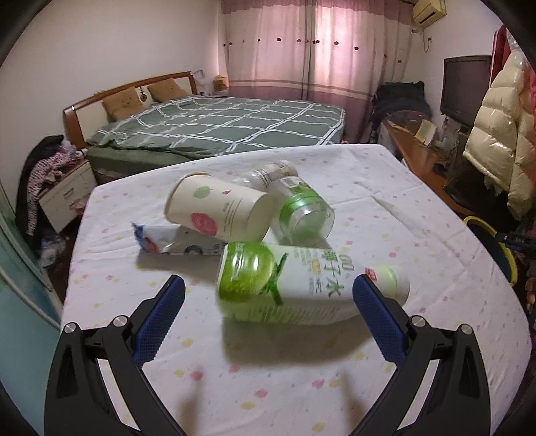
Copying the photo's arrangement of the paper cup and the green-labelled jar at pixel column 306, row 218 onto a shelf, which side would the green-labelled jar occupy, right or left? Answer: right
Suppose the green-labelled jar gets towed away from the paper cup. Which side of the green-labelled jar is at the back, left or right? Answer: left
